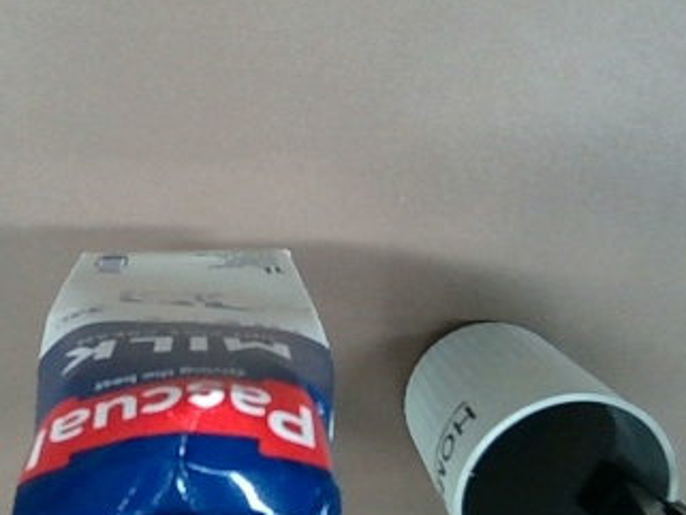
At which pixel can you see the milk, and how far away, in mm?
(189, 426), 122 mm

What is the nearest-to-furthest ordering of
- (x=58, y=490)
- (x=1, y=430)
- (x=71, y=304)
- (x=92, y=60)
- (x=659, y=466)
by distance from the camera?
(x=58, y=490) → (x=71, y=304) → (x=659, y=466) → (x=92, y=60) → (x=1, y=430)

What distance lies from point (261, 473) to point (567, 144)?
0.285m

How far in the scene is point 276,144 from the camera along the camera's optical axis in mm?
351

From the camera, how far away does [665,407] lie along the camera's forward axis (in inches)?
15.96

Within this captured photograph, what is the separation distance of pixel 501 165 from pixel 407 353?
9.2cm

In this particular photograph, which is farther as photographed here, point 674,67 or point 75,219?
point 674,67

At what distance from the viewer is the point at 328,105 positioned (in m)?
0.352

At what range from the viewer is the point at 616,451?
0.307 meters

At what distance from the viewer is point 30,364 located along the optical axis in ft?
1.164

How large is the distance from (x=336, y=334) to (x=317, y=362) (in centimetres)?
21.5

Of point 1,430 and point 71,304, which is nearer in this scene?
point 71,304

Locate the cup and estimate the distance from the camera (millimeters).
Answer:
(531, 462), 311 millimeters

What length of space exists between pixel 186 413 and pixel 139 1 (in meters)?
0.250

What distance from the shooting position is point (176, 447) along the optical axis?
0.118 m

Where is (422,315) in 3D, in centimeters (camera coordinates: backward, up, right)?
(-37.7, -2.6, 3.5)

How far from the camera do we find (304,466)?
0.405 ft

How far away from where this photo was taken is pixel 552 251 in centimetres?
38.0

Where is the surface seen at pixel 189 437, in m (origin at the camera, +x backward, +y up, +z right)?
(-0.120, -0.027, -0.023)
